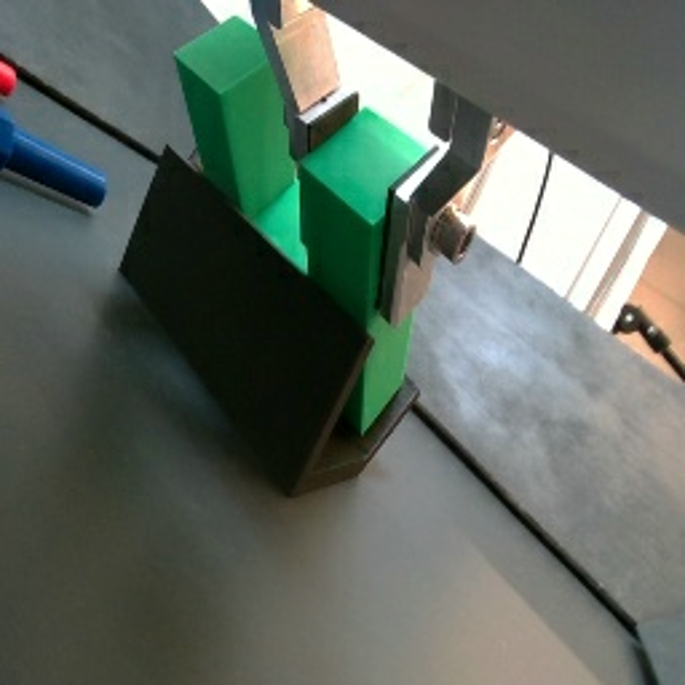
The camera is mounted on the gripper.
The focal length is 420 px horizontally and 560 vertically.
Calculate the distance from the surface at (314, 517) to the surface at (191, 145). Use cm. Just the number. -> 49.0
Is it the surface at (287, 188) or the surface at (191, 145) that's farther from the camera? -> surface at (191, 145)
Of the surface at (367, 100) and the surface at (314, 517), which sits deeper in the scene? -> surface at (367, 100)
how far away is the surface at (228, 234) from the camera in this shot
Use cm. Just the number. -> 16.2
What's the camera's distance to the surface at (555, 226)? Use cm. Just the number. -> 52.7
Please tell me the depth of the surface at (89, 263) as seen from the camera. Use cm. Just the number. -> 17.9
